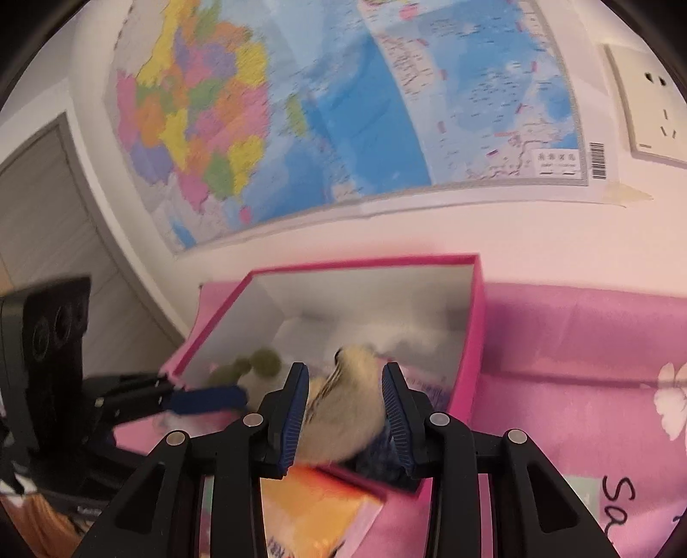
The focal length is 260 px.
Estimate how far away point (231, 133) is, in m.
0.259
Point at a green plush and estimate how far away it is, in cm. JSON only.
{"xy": [265, 363], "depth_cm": 21.7}
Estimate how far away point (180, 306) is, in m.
1.092
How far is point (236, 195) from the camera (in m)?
0.338
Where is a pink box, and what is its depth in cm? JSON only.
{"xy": [418, 308], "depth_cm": 25.8}
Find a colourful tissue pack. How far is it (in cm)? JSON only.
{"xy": [316, 516], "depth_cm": 12.6}
